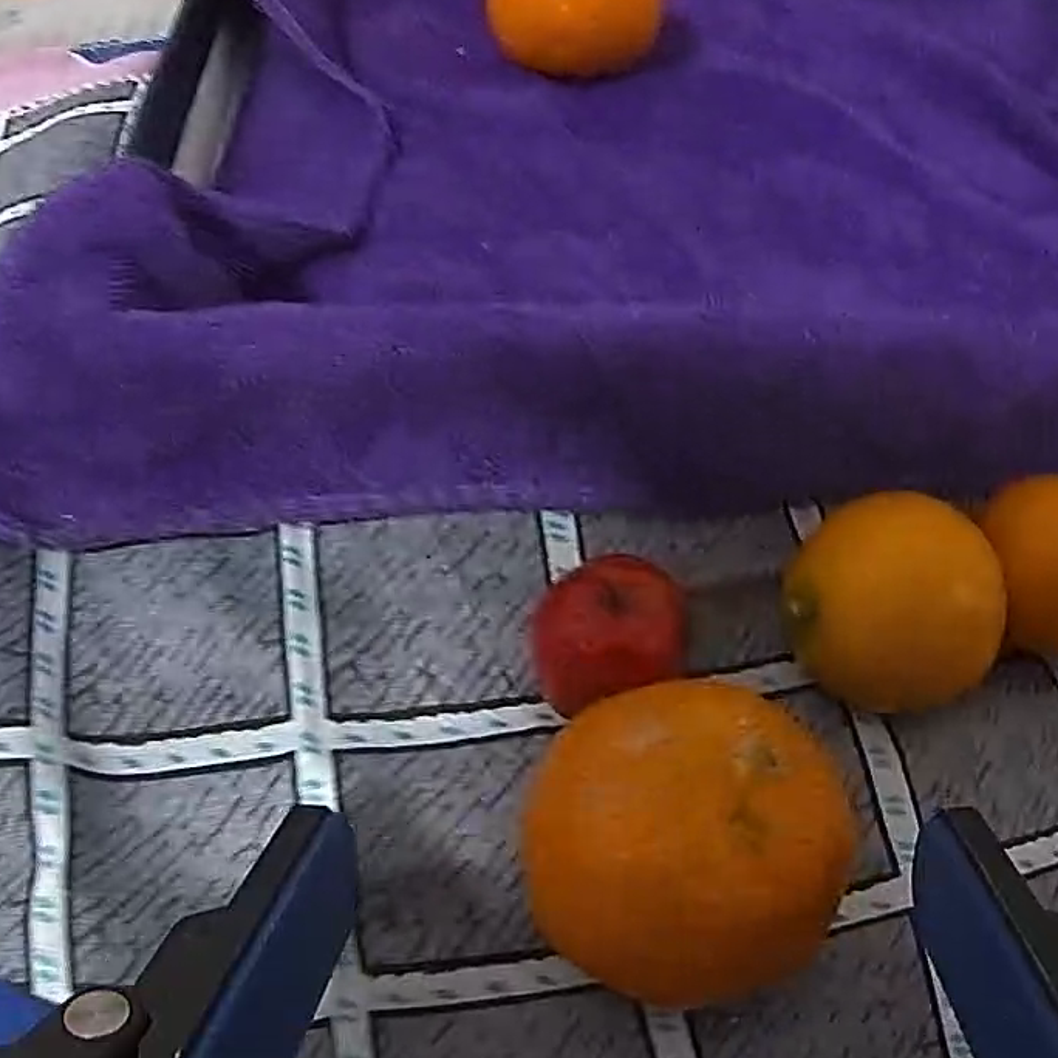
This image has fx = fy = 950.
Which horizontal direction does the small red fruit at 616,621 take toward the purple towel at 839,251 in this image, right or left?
right

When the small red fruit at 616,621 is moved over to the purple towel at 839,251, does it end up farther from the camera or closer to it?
farther

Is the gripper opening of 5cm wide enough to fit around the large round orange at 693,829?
yep

